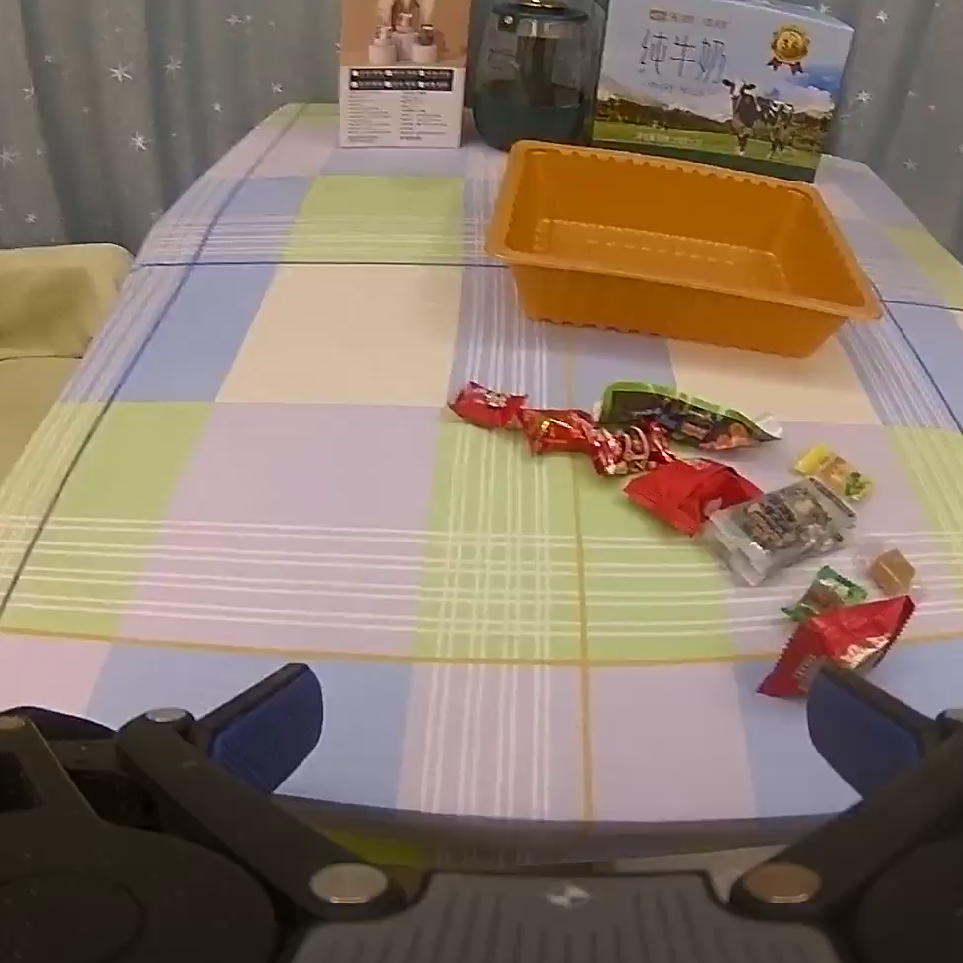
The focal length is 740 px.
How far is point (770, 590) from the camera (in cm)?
37.2
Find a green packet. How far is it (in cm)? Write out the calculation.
Position in the image: (693, 421)
Endpoints: (602, 398), (777, 439)
Size in the image = sqrt((777 - 602)^2 + (439 - 398)^2) = 180 px
Real size: about 10.6 cm
Distance from the camera = focal length * real size / size in the image = 740 * 10.6 / 180 = 43.6 cm
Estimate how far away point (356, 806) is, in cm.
26.9
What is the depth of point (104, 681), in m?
0.285
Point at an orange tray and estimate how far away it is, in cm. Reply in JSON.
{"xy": [605, 237], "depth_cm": 61.0}
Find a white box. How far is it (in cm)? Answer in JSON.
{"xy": [401, 27], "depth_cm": 63.6}
